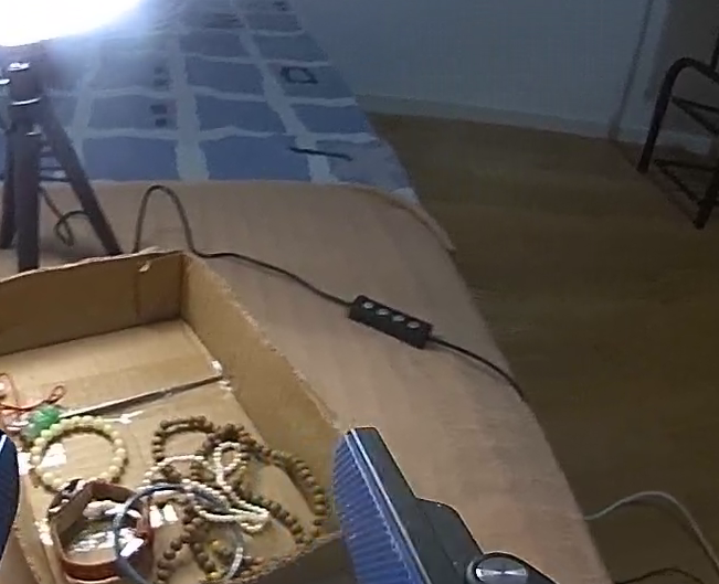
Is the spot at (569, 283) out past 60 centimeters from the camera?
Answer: yes
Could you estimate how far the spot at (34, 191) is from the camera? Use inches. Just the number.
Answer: 17.6
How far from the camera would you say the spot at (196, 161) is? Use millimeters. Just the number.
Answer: 762
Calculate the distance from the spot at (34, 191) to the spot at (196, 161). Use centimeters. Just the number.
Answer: 32.8
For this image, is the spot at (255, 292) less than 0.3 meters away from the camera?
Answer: no
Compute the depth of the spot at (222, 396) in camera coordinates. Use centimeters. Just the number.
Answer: 45.1
